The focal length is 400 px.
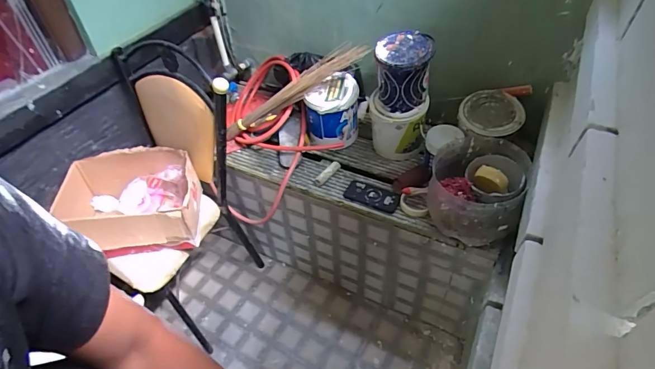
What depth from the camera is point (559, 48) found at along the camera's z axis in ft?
3.513

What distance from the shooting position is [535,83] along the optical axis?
1.183 metres

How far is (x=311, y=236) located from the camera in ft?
4.727

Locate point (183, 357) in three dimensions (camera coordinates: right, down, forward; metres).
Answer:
(-0.169, 0.202, 0.466)

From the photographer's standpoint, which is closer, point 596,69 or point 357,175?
point 596,69

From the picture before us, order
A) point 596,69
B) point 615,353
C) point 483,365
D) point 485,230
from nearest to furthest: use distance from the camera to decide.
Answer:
point 615,353 → point 596,69 → point 483,365 → point 485,230

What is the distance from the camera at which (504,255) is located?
106.9 cm

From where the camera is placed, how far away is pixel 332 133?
1.355 m

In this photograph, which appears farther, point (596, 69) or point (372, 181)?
point (372, 181)

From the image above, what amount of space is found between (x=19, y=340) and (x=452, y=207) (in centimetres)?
90.8

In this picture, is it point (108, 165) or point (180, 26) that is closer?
point (108, 165)

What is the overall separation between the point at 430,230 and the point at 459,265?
0.142 m

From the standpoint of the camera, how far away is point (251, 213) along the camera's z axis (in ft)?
4.936

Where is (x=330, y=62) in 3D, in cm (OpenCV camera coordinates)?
(0.9, -37.6, 122.9)

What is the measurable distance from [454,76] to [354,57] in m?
0.341

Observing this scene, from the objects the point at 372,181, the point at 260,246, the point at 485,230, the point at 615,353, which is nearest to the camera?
the point at 615,353

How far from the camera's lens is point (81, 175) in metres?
1.178

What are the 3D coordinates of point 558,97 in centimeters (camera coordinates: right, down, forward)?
(65.1, -24.7, 112.4)

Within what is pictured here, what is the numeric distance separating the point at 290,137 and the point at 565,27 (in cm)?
85.4

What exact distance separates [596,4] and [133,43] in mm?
1192

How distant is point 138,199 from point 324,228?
600mm

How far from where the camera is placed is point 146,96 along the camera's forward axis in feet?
3.845

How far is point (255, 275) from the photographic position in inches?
66.17
